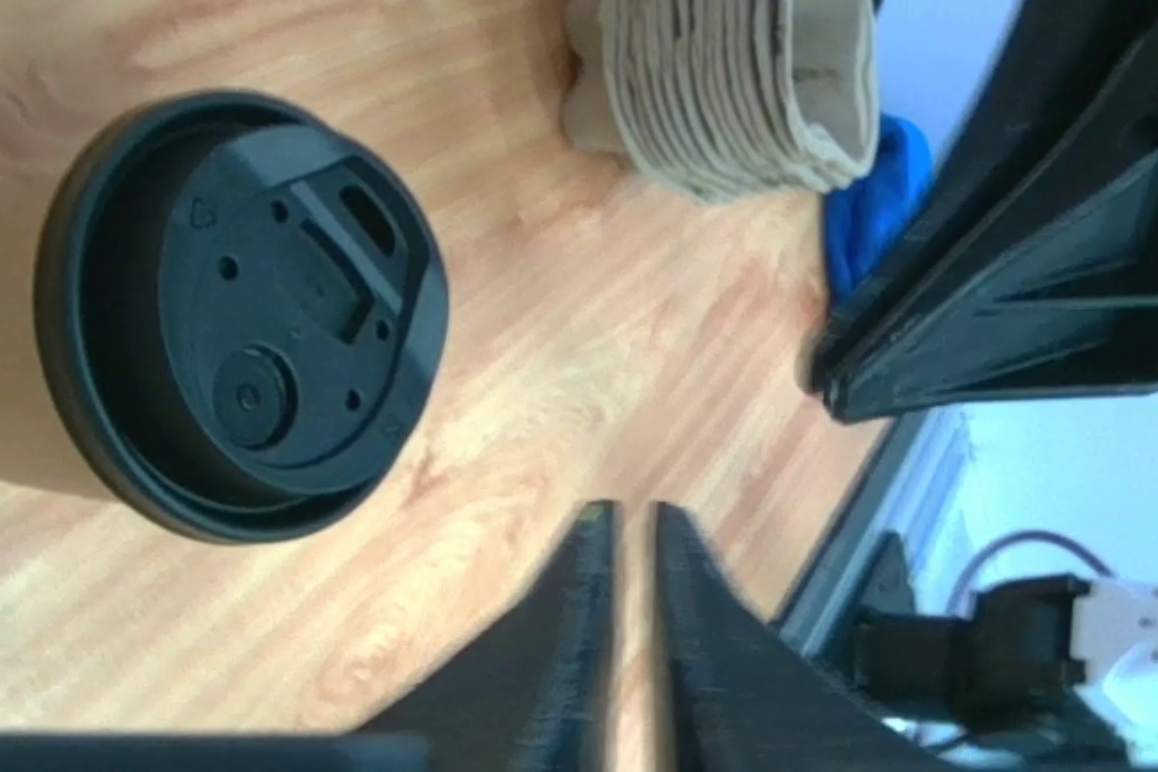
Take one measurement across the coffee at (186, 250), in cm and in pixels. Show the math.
Real size ≈ 7.9 cm
Opposite edges: (113, 498), (234, 92)
Size in the image = √((234 − 113)² + (498 − 92)²) = 424 px
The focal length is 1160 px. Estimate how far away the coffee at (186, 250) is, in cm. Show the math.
Distance from the camera = focal length × real size ÷ size in the image = 1160 × 7.9 ÷ 424 = 21.6 cm
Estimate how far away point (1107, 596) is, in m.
0.586
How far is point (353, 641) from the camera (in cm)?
36.3
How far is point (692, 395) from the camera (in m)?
0.558
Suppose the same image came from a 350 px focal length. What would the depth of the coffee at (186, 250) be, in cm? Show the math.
Distance from the camera = focal length × real size ÷ size in the image = 350 × 7.9 ÷ 424 = 6.5 cm
